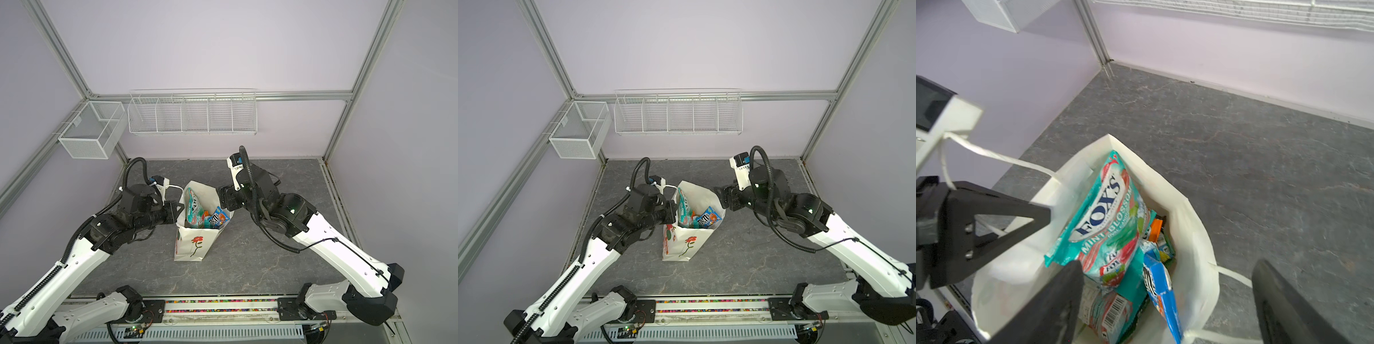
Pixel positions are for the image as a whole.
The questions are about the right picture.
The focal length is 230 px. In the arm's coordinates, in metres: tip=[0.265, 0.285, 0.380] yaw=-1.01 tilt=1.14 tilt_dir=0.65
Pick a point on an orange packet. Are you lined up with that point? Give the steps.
Orange packet: at (1157, 228)
Where the gripper would land if lowered straight down: (1194, 305)
Error right in the image ≈ -0.051 m
Error up in the image ≈ 0.091 m
Image right, in the arm's axes = (cos(yaw), sin(yaw)) = (cos(-1.01), sin(-1.01)) = (0.532, -0.847)
Image up, in the arm's axes = (-sin(yaw), cos(yaw)) = (0.847, 0.532)
Move = error right × image right + error up × image up = -0.051 × (0.532, -0.847) + 0.091 × (0.847, 0.532) = (0.050, 0.092) m
New position = tip + move = (0.265, 0.285) + (0.050, 0.092) = (0.315, 0.377) m
Length of the move = √(0.050² + 0.092²) = 0.105 m
Lined up (within 0.02 m)? 0.105 ≥ 0.02, so no
